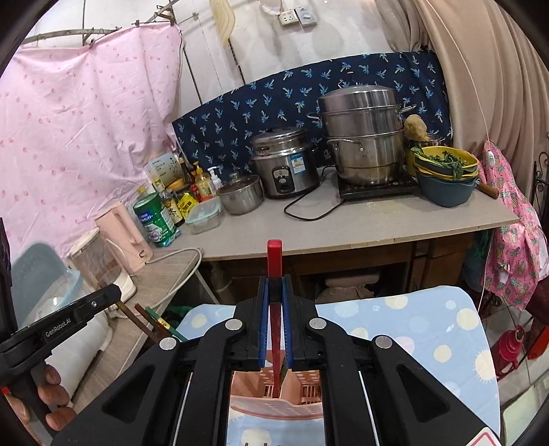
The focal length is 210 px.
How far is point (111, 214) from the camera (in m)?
0.55
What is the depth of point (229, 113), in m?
0.95
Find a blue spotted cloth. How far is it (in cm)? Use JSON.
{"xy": [214, 135], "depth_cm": 104.8}
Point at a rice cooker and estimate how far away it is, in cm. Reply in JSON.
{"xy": [283, 157], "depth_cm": 75.0}
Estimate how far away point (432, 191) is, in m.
0.52
